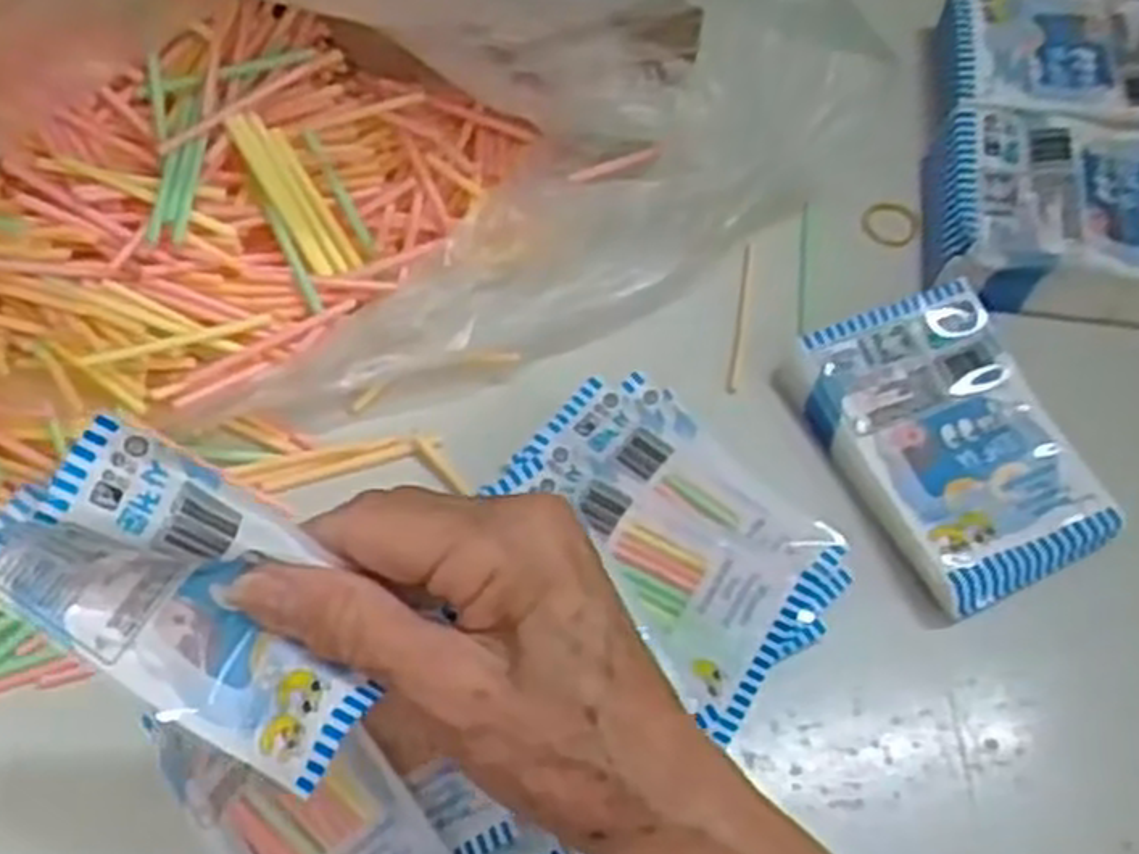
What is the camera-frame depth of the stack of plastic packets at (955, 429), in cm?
41.7
